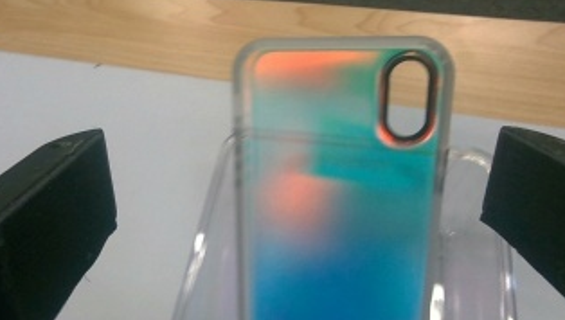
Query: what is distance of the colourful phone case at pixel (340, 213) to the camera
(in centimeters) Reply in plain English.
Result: Relative to the camera, the colourful phone case at pixel (340, 213) sits at a depth of 13.7 centimeters.
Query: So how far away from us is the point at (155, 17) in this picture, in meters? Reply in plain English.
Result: The point at (155, 17) appears at a camera distance of 0.339 meters.
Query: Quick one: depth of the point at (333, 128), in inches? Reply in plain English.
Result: The point at (333, 128) appears at a camera distance of 5.4 inches.
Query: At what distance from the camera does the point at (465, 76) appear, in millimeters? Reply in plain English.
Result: The range from the camera to the point at (465, 76) is 266 millimeters.
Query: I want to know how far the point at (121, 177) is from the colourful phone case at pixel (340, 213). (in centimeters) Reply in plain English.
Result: The distance of the point at (121, 177) from the colourful phone case at pixel (340, 213) is about 15.9 centimeters.
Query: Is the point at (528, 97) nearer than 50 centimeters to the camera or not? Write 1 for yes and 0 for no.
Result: 1
